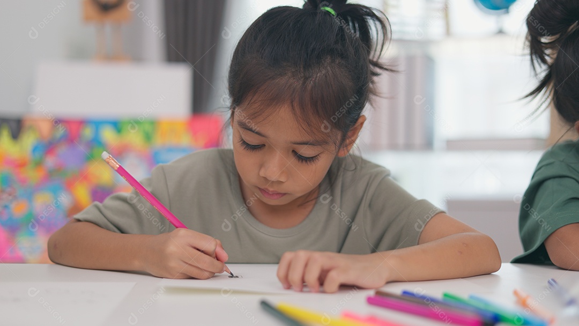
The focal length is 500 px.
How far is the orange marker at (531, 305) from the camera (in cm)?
52.2
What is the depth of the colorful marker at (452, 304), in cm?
48.1
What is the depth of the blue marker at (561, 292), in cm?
58.3
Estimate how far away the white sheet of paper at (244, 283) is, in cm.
66.6
